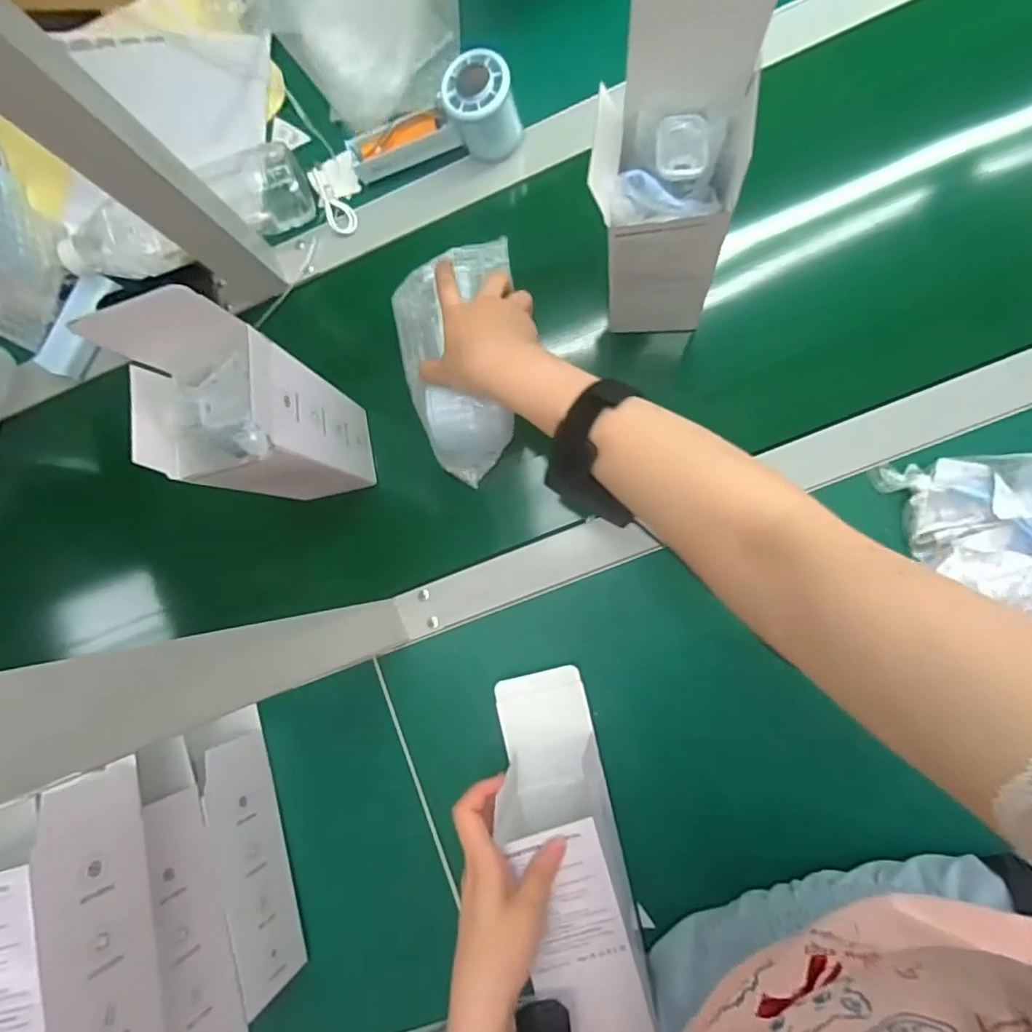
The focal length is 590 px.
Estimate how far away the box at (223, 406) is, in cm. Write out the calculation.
Endpoints: (78, 319), (348, 492)
True size ≈ 22.5 cm
Size in pixels = √((348 - 78)² + (492 - 319)²) = 321 px
Depth = focal length × true size / size in pixels = 590 × 22.5 / 321 = 41.4 cm
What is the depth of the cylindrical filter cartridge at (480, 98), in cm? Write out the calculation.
Endpoints: (469, 50), (494, 162)
True size ≈ 9.7 cm
Size in pixels = √((494 - 469)² + (162 - 50)²) = 115 px
Depth = focal length × true size / size in pixels = 590 × 9.7 / 115 = 49.8 cm
